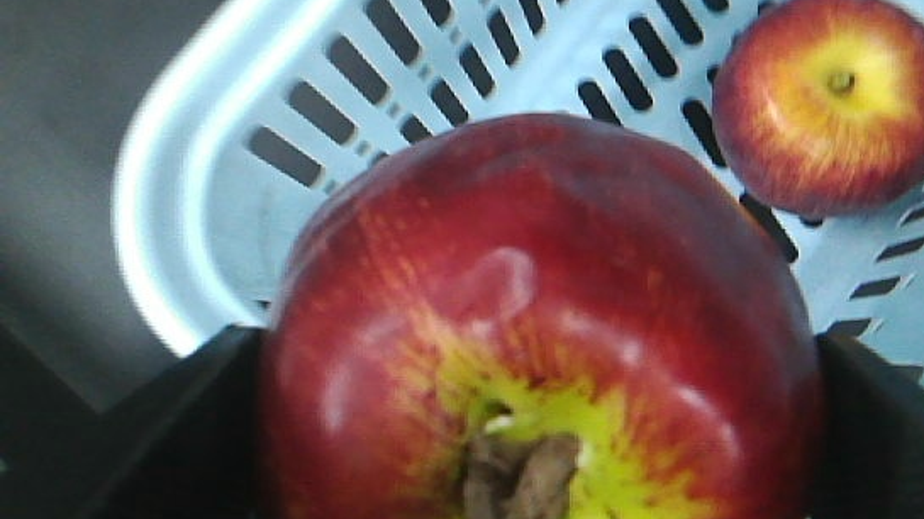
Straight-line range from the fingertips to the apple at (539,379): 0.033 metres.
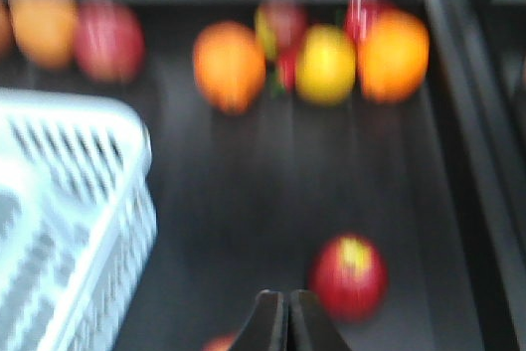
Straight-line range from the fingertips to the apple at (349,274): 0.329 metres.
